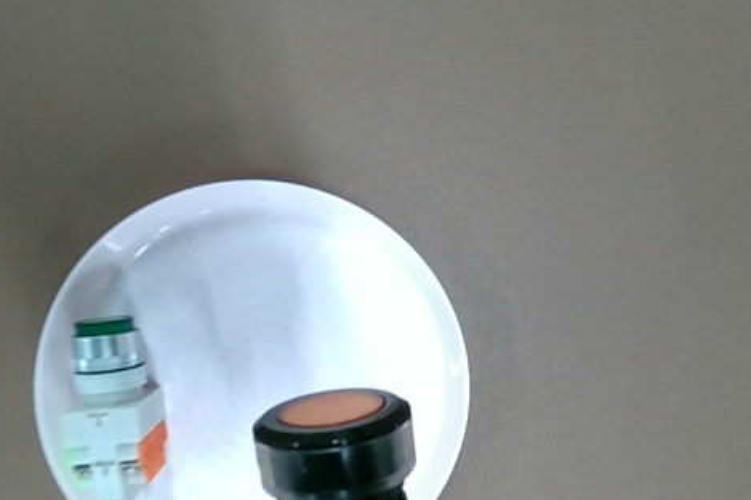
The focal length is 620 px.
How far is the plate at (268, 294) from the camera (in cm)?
26.1
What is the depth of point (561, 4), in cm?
27.7
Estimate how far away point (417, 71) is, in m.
0.27
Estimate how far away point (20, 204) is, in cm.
26.2
